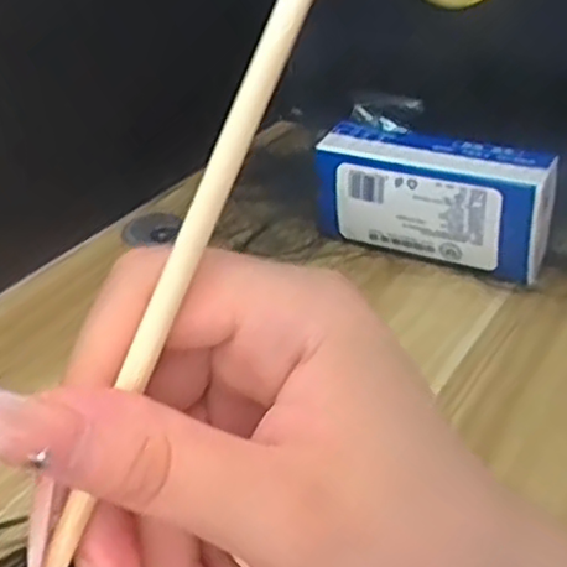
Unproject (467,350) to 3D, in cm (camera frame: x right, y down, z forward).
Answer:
(12.5, 4.5, 57.3)

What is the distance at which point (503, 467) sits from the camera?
54.8 cm

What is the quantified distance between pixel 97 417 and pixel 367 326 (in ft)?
0.19

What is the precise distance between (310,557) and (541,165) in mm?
531

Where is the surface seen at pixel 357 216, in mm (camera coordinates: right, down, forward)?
(60, -56, 674)

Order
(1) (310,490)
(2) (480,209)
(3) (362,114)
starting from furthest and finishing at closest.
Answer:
(3) (362,114), (2) (480,209), (1) (310,490)

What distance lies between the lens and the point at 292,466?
16.1 centimetres

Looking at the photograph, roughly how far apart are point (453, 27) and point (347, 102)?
0.628 ft

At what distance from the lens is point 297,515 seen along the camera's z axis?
15.7cm

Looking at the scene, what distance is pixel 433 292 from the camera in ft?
2.09

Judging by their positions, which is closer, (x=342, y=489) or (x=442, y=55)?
(x=342, y=489)

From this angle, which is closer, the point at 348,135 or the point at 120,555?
the point at 120,555

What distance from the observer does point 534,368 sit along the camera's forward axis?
0.58m

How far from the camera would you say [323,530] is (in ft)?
0.52

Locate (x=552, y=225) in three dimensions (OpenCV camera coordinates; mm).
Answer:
(214, -47, 665)

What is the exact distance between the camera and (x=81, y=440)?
0.14 m

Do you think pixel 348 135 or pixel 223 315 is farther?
pixel 348 135

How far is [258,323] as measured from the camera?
16.6cm

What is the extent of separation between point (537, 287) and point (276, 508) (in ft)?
1.70

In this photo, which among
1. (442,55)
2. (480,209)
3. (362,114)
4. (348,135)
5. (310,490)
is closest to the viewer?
(310,490)

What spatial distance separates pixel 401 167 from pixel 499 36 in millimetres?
151

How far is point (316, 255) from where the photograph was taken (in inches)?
27.46

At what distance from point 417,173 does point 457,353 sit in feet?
0.46
